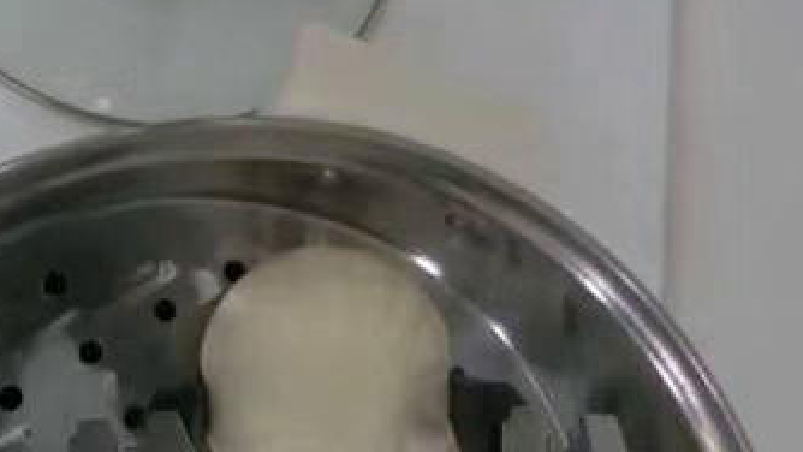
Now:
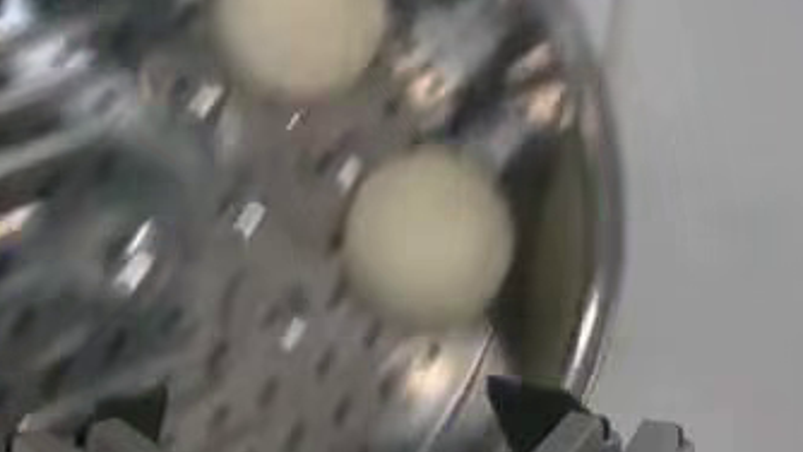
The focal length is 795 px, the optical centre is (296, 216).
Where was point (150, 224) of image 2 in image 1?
out of view
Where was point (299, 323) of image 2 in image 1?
out of view
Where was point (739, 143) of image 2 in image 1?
out of view
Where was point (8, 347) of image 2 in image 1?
out of view
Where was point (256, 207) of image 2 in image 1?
out of view
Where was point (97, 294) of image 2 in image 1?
out of view
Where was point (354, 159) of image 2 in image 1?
out of view
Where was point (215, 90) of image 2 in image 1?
out of view
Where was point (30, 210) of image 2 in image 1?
out of view
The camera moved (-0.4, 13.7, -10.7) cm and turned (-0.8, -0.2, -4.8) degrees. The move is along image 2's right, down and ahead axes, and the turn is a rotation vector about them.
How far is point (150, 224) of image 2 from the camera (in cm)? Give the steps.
In image 1: out of view, so can't triangulate
Estimated depth ≈ 32.4 cm
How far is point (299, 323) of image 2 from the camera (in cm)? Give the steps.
In image 1: out of view, so can't triangulate
Estimated depth ≈ 34.1 cm
